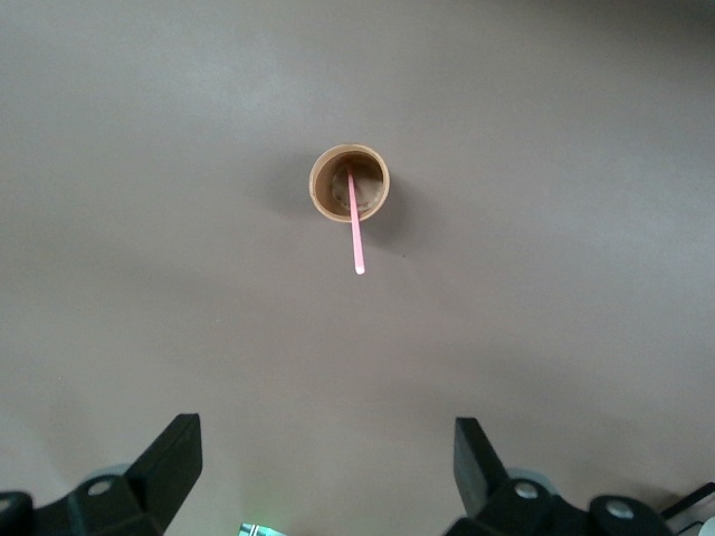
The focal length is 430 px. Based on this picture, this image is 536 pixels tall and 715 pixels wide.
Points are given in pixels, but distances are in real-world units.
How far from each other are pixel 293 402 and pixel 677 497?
0.56 m

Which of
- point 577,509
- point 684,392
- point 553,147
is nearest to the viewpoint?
point 577,509

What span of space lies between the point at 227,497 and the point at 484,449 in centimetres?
66.0

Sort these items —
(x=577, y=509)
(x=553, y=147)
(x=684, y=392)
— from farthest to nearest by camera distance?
(x=684, y=392), (x=553, y=147), (x=577, y=509)

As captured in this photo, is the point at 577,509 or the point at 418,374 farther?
the point at 418,374

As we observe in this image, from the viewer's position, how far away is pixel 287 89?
0.55 m

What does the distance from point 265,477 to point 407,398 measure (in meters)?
0.25

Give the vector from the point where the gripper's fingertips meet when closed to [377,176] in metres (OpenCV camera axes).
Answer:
(0.032, -0.177, 0.382)

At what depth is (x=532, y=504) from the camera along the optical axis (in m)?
0.10

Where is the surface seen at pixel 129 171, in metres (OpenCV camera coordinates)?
(-0.314, -0.134, 0.583)

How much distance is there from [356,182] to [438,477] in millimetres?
438

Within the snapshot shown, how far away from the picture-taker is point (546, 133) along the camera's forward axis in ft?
1.76

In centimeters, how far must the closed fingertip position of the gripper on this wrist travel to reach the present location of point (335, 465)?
52.7

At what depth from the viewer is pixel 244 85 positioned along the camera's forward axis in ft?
1.81

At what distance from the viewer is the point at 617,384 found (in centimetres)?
58.5

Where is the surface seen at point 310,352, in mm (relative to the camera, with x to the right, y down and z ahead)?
(-71, 116, 609)

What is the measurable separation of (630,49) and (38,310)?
86.9 centimetres

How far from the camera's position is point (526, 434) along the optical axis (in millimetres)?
607

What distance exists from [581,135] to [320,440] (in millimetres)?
544

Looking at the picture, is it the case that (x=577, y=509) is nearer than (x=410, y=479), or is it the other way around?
(x=577, y=509)

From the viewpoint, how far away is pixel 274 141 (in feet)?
1.84

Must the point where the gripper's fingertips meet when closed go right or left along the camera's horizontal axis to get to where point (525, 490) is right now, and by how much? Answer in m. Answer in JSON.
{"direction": "right", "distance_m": 0.051}

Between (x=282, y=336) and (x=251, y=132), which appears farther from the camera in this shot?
(x=282, y=336)

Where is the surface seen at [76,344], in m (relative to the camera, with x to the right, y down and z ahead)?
(-0.420, 0.111, 0.634)

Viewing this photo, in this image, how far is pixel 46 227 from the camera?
23.86 inches

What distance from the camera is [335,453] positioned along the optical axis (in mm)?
634

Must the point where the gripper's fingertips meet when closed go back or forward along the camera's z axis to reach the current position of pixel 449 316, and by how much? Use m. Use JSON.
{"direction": "forward", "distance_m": 0.422}
